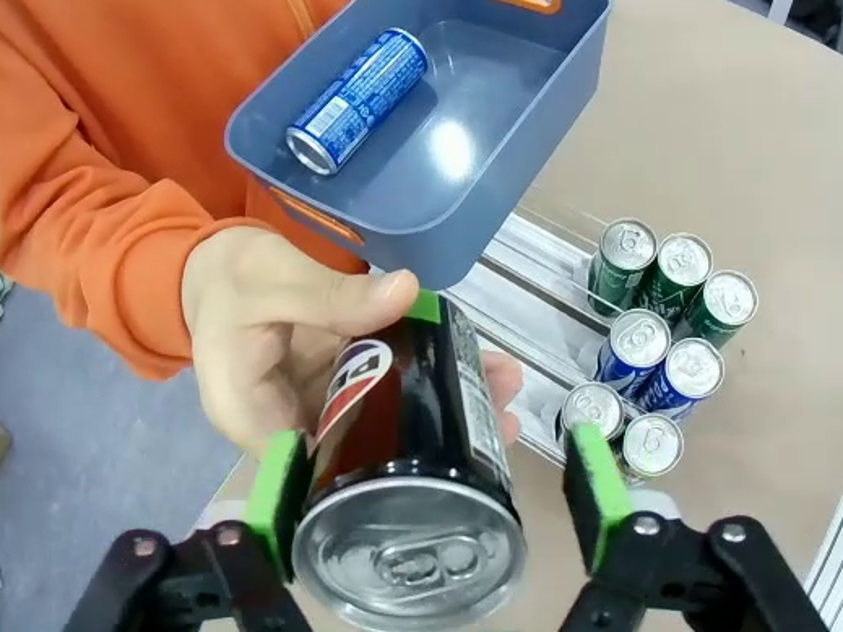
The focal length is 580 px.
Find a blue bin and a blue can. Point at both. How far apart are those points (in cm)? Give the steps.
Blue bin: at (421, 199), depth ≈ 45.6 cm
Blue can: at (337, 122), depth ≈ 43.6 cm
Offset in the image plane ≈ 8.7 cm
Depth offset = 45.6 - 43.6 = 2.0 cm
Total distance = √(offset in the image plane² + depth offset²) = √(8.7² + 2.0²) = 8.9 cm
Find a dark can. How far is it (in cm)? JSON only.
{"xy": [681, 268], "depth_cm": 48.6}
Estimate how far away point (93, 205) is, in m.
0.351
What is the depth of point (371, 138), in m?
0.483
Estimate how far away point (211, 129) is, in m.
0.477
